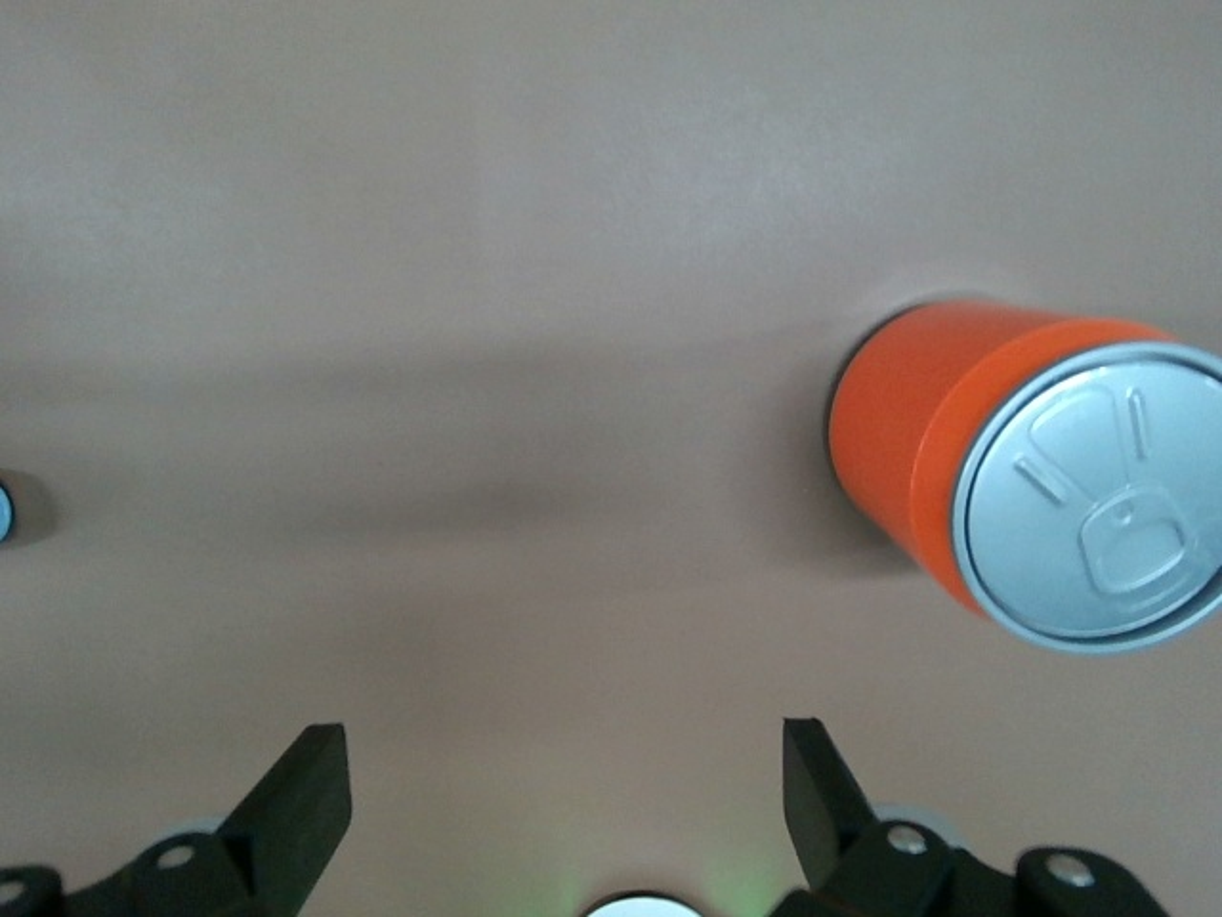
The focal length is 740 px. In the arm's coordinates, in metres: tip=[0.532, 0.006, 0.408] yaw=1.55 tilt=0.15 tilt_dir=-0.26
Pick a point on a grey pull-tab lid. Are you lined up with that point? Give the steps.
Grey pull-tab lid: at (1089, 497)
Going straight down, the gripper lands at: (614, 403)
Offset right in the picture ≈ 0.243 m
Offset up in the picture ≈ -0.013 m
Picture right, in the arm's axes = (cos(yaw), sin(yaw)) = (cos(1.55), sin(1.55)) = (0.021, 1.000)
Picture up, in the arm's axes = (-sin(yaw), cos(yaw)) = (-1.000, 0.021)
Move = offset right * picture right + offset up * picture up = 0.243 * (0.021, 1.000) + (-0.013) * (-1.000, 0.021) = (0.018, 0.243) m
New position = tip + move = (0.532, 0.006) + (0.018, 0.243) = (0.550, 0.249) m
Distance to move = sqrt(0.018^2 + 0.243^2) = 0.244 m
Lined up (within 0.02 m)? 0.244 >= 0.02, so no
